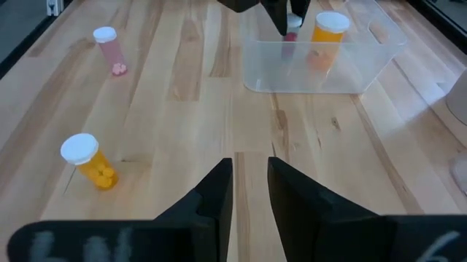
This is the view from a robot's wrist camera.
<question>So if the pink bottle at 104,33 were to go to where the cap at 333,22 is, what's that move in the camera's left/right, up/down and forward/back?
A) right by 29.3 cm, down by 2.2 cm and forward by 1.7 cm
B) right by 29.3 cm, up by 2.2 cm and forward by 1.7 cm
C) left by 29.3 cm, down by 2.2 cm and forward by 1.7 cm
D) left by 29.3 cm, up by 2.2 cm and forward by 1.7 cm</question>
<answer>B</answer>
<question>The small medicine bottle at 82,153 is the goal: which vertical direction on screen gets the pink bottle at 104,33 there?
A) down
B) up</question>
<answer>A</answer>
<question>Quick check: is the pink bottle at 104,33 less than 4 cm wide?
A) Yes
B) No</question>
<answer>A</answer>
